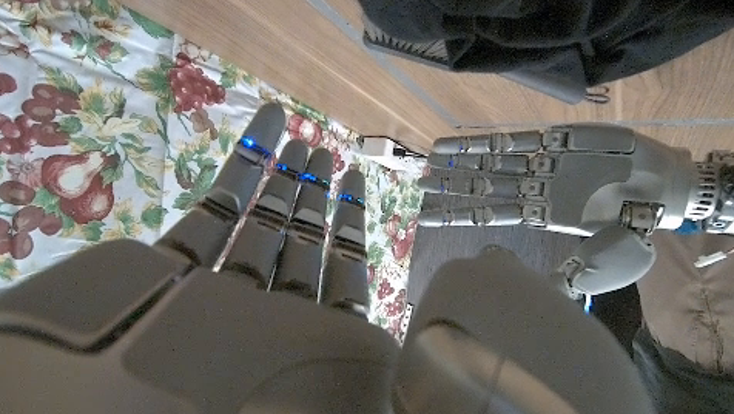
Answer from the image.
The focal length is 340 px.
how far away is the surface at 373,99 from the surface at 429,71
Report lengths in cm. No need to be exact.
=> 15 centimeters.
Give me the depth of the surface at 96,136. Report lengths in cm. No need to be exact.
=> 43 centimeters.
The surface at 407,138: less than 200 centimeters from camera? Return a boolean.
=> True
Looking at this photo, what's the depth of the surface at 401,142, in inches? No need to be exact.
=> 34 inches.
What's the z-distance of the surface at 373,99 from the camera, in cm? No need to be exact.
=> 60 centimeters.
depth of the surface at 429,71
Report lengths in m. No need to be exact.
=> 0.46 meters.
